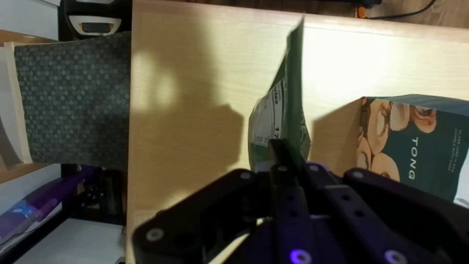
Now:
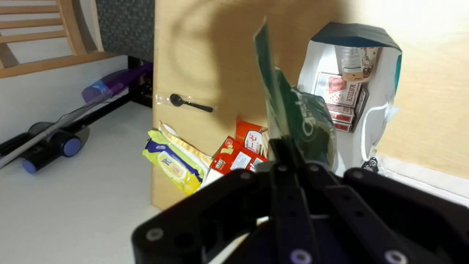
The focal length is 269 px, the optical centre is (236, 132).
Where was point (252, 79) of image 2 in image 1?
hidden
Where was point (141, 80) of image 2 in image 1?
[79, 188]
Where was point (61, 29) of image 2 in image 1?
out of view
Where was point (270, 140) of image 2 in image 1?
moved
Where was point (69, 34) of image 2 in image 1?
out of view
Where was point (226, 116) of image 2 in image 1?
hidden
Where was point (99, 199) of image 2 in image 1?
out of view
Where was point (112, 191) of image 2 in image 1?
out of view
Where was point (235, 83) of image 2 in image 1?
hidden
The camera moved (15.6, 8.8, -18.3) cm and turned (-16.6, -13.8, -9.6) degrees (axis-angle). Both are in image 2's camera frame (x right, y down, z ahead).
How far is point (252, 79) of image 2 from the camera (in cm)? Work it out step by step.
In image 1: hidden, so can't triangulate
Depth by eye ≈ 67.6 cm
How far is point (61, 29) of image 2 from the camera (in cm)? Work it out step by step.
In image 1: out of view, so can't triangulate
Depth by eye ≈ 109.2 cm
